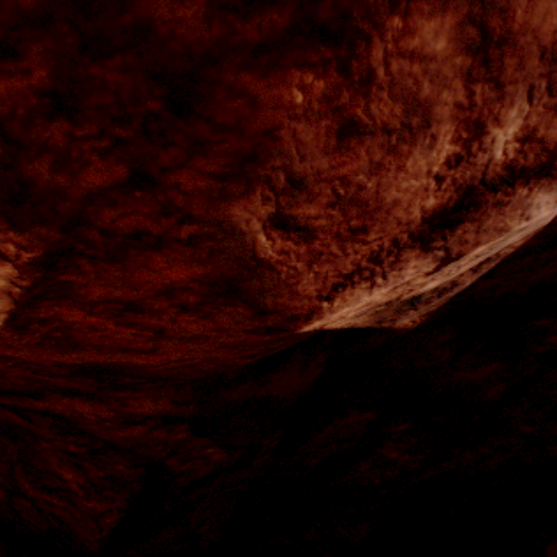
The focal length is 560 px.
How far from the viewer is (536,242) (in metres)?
4.31

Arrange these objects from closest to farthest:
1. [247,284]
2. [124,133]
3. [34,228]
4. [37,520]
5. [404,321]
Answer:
[124,133] → [34,228] → [247,284] → [404,321] → [37,520]

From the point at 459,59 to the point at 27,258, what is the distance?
6.40 feet

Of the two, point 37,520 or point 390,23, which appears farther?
point 37,520

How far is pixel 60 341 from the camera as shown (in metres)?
3.13

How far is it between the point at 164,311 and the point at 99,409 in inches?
61.0

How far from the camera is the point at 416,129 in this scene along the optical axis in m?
2.46

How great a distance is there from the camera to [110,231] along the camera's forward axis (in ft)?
8.08

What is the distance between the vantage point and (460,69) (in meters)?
2.33

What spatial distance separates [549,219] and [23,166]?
10.0 feet

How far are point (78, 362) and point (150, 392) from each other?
0.75 metres

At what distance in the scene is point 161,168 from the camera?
7.54 feet

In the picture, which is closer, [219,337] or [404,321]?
[219,337]

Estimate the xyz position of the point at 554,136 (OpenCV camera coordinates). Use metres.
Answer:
(1.27, -0.65, 2.84)

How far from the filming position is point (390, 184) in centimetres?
262

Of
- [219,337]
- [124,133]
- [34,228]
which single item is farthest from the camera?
[219,337]

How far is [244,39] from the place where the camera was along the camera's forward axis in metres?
2.04

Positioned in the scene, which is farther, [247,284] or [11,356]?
[11,356]

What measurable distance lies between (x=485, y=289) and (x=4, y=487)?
4.65 meters

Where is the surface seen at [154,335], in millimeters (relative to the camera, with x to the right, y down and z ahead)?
(-724, 338, 3147)

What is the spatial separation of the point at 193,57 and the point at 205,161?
400 mm

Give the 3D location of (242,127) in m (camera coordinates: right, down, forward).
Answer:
(-0.15, -0.57, 2.23)

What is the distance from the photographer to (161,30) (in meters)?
1.98
